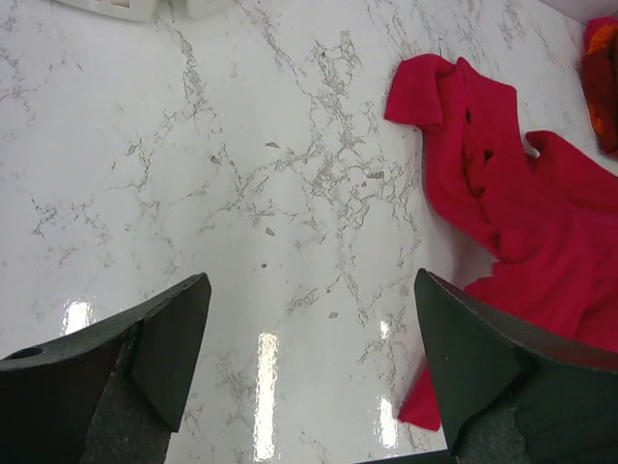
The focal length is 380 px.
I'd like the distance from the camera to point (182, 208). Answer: 33.8 centimetres.
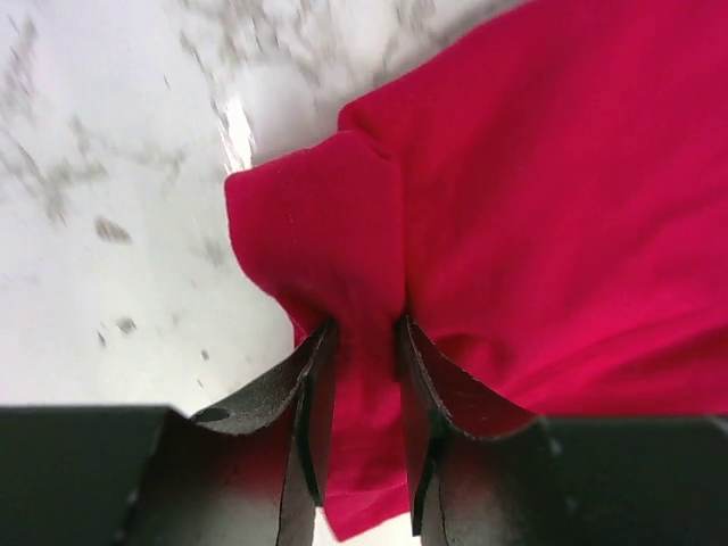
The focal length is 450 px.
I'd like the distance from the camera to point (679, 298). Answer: 14.9 centimetres.
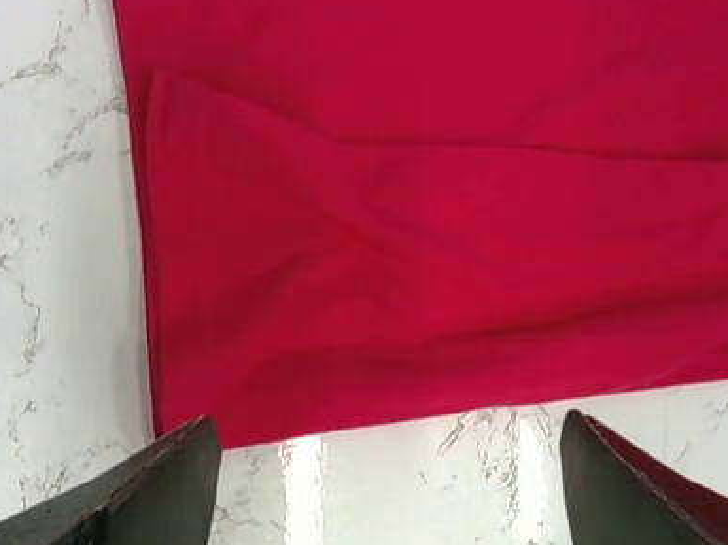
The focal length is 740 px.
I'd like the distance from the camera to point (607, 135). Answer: 37.8 centimetres.
